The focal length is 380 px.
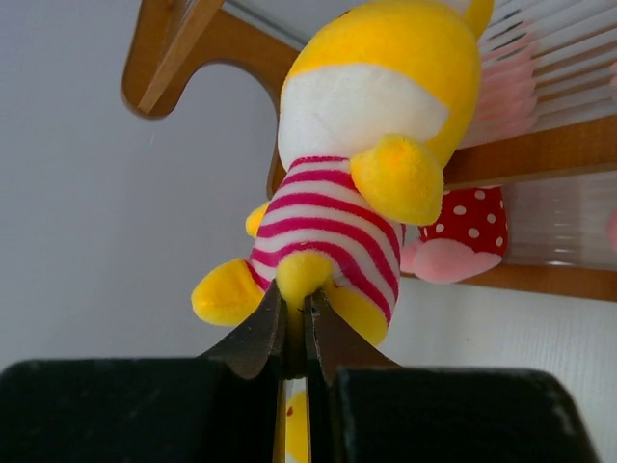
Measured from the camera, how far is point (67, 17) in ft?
1.536

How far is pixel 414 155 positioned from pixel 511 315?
236 millimetres

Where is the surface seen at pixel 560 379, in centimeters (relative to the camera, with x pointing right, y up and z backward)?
(18.2, -10.4, -26.9)

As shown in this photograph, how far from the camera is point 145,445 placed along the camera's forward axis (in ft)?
0.098

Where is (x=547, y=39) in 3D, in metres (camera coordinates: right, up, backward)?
(0.170, 0.139, -0.266)

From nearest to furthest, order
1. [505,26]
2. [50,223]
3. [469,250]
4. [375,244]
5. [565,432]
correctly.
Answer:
1. [565,432]
2. [375,244]
3. [469,250]
4. [505,26]
5. [50,223]

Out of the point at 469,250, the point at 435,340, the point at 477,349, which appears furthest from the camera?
the point at 435,340

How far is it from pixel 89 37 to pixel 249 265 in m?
0.487

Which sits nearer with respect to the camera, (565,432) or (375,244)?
(565,432)

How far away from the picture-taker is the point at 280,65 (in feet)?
1.105

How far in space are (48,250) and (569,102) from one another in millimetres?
551

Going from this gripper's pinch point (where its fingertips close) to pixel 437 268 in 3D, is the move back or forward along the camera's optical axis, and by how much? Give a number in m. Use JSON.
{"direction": "forward", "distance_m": 0.114}

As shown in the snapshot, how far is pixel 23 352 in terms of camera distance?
448 millimetres

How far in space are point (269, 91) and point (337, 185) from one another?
0.756 ft

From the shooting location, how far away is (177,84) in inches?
11.30

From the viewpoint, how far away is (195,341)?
1.823ft

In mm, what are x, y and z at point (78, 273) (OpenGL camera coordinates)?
(-293, -49, -477)

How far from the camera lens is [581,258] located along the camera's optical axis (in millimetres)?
269

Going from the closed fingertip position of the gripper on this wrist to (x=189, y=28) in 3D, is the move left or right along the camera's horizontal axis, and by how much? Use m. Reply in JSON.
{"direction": "left", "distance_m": 0.051}

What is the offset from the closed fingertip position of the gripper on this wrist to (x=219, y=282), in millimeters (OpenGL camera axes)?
(-34, 0, -12)

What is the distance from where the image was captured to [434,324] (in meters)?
0.369

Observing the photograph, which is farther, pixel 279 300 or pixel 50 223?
pixel 50 223

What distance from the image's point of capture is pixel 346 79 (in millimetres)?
149

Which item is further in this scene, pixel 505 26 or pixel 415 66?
pixel 505 26

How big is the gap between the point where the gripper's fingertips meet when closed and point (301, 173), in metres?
0.046

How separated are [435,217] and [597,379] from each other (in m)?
0.208

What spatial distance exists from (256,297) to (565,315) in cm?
24.4
